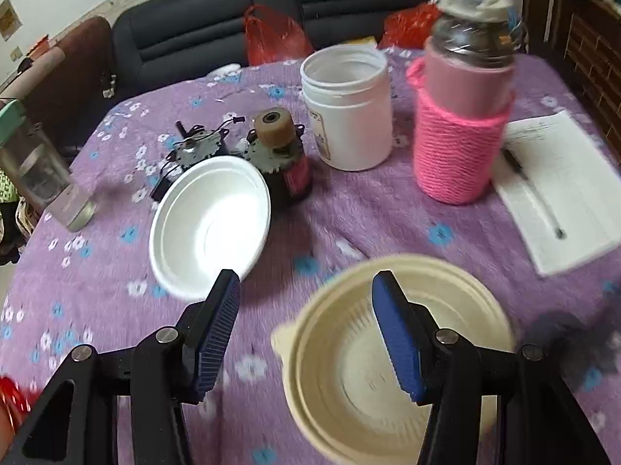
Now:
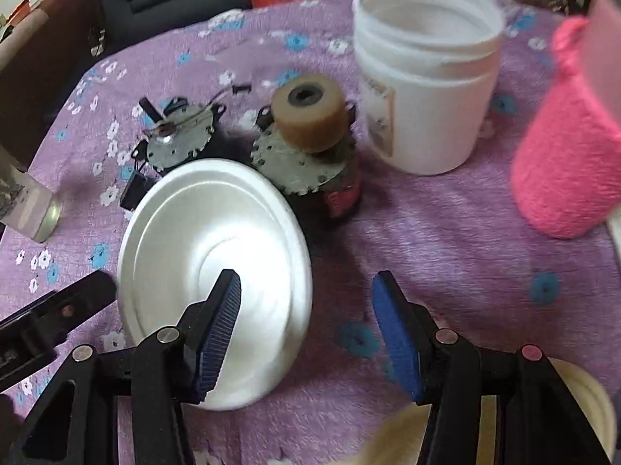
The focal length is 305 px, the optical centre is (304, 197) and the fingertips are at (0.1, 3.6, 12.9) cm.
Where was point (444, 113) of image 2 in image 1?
[353, 126]
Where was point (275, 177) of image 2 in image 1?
[256, 164]
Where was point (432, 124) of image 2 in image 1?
[348, 133]
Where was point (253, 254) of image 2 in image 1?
[242, 217]
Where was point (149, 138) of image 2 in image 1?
[178, 149]
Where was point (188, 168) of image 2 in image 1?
[205, 162]
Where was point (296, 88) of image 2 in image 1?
[267, 114]
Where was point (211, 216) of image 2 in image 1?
[216, 193]
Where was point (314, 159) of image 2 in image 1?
[278, 155]
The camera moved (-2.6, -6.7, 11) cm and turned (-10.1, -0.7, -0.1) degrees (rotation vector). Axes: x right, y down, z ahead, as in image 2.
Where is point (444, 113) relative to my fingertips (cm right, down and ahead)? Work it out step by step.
Same point in image 1: (353, 126)
Lens distortion: too large to triangulate
Depth ≈ 14.3 cm
Right of the camera ≈ 7.3 cm
Down from the camera ≈ -4.4 cm
Offset = (right, down, depth) − fingertips = (7.3, -4.4, 14.3) − (0.1, 3.6, 12.9) = (7.2, -8.0, 1.4) cm
Would the fingertips close on that exact spot? no
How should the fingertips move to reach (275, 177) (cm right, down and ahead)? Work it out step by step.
Same point in image 1: (256, 164)
Lens distortion: small
Corrected for the turn = (256, 164) rotated by (10.1, 0.7, 0.1) degrees = (258, 108)
Disparity in y = 108 − 177 = -69 px
Pixels from centre = 108 − 197 = -89 px
Depth = (focal length × move down − pixels from centre × move ahead) ÷ disparity = (305 × (-6.7) − (-89) × 11) ÷ (-69) = (-2043.5 − (-979)) ÷ (-69) = -1064.5 ÷ (-69) = 15.4 cm
Right of the camera = (x − centre x) × depth ÷ focal length = (275 − 304) × 15.4 ÷ 305 = -1.5 cm
Down from the camera = (y − centre y) × depth ÷ focal length = (177 − 197) × 15.4 ÷ 305 = -1.0 cm
Offset = (right, down, depth) − fingertips = (-1.5, -1.0, 15.4) − (0.1, 3.6, 12.9) = (-1.6, -4.6, 2.5) cm
Would the fingertips close on that exact spot? no
